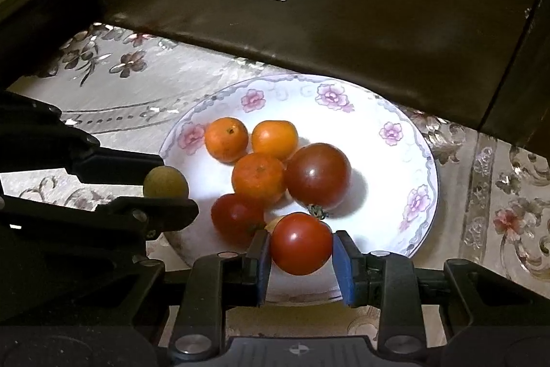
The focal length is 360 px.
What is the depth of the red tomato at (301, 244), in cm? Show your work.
Physical span ≈ 2.5 cm
Opposite edges: (301, 213), (301, 275)
Apparent span = 275 - 213 = 62 px
Depth = focal length × physical span / apparent span = 360 × 2.5 / 62 = 14.5 cm
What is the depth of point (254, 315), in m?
0.188
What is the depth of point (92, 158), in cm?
14.9
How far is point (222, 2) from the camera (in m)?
0.304
